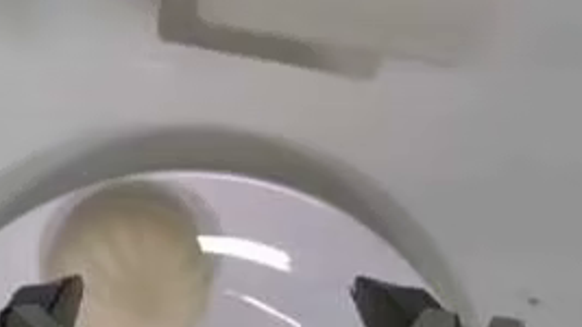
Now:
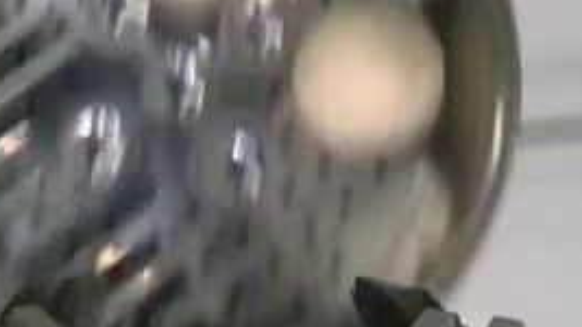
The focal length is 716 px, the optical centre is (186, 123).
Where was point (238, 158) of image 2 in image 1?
out of view
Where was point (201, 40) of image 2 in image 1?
out of view
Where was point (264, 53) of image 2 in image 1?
out of view
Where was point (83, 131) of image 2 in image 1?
out of view
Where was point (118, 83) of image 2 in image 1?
out of view
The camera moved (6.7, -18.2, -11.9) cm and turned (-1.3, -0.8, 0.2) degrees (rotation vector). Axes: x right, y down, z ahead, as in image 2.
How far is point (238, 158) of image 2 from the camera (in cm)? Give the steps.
Same point in image 1: out of view, so can't triangulate
Depth ≈ 36.9 cm
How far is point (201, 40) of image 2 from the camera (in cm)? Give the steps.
Same point in image 1: out of view, so can't triangulate
Depth ≈ 37.4 cm
